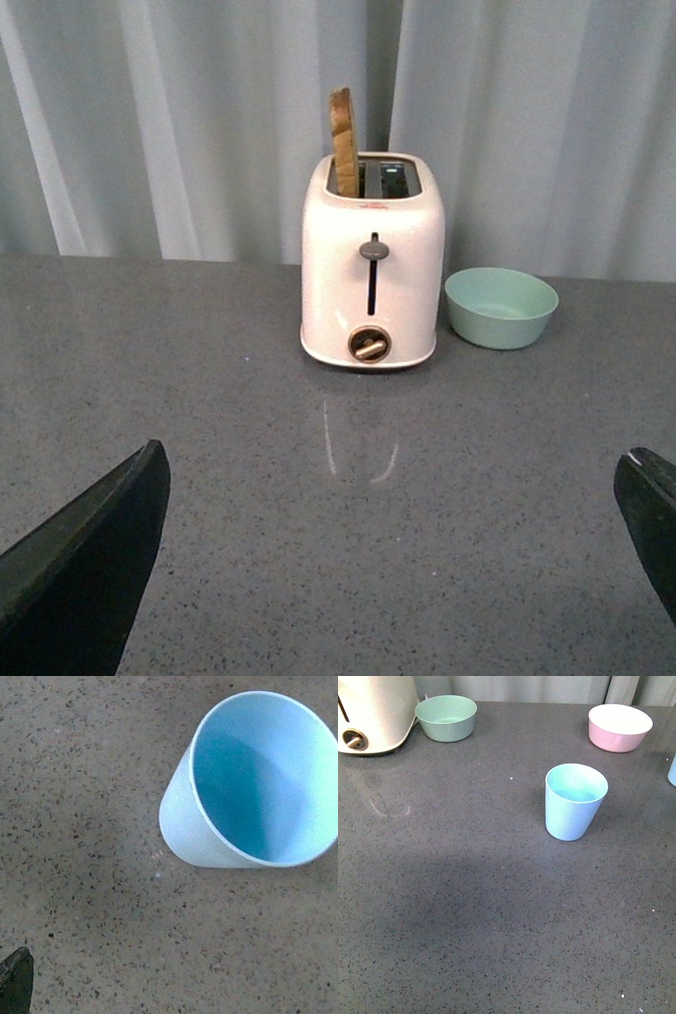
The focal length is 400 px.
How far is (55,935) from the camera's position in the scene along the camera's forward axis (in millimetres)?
208

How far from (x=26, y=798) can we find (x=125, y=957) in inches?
4.00

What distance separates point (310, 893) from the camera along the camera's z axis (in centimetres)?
26.4

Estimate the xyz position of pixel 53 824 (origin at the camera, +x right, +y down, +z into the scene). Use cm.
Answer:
(-6.3, -1.1, 21.9)

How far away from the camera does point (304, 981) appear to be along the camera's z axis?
0.819 ft

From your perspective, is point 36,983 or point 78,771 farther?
point 78,771

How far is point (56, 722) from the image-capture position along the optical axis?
0.232 metres

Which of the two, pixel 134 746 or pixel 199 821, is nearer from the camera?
pixel 199 821

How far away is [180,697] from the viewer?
0.856ft

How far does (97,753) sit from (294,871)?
145 mm

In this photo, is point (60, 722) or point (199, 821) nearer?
point (199, 821)

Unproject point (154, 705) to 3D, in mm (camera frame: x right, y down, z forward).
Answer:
(-9, -86, 254)

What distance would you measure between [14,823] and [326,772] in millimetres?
159

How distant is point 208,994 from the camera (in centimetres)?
22.8

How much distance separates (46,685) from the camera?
0.769ft

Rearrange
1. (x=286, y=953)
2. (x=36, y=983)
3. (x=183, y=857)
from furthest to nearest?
(x=286, y=953) > (x=183, y=857) > (x=36, y=983)

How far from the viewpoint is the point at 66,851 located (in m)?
0.219

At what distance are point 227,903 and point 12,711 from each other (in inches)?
6.50

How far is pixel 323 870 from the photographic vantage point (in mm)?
271

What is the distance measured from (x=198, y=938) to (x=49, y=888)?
0.089 meters

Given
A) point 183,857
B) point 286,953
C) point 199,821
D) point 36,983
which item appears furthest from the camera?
point 286,953

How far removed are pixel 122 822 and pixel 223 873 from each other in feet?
0.225

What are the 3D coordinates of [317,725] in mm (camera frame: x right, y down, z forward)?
(67, -54, 185)
